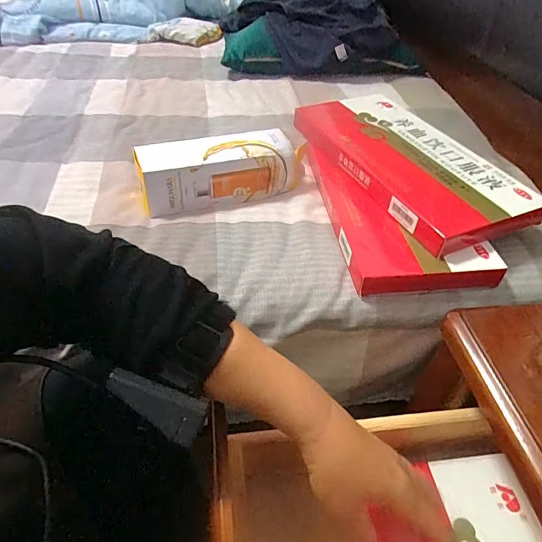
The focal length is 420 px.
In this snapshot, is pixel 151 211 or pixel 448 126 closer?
pixel 151 211

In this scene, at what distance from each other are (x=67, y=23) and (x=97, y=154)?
1.993 feet

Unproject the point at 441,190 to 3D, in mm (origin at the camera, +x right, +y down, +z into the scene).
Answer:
(199, -94, 486)

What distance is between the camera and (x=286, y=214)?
523 millimetres

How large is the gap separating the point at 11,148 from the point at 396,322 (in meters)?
0.582

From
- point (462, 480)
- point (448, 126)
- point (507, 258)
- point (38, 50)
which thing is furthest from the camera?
point (38, 50)

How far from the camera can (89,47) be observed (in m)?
0.941

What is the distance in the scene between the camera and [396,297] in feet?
1.455

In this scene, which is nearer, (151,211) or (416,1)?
(151,211)

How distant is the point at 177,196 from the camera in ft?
1.659

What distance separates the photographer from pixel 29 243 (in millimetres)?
252

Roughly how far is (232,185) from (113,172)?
0.169 meters

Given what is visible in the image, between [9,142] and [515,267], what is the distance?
0.706m

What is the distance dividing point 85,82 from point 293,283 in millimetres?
619

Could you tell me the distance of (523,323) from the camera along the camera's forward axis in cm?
37.3

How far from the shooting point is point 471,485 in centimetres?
39.4

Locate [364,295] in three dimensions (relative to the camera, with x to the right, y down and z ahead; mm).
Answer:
(98, 26, 438)

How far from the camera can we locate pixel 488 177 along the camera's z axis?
50.8 centimetres

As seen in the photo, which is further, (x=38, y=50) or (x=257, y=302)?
(x=38, y=50)

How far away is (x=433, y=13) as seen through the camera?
0.857m

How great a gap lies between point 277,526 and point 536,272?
1.284ft

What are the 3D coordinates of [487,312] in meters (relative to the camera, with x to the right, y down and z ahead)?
(0.202, 0.039, 0.388)

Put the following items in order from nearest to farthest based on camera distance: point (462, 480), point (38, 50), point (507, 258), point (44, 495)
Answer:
point (44, 495) → point (462, 480) → point (507, 258) → point (38, 50)
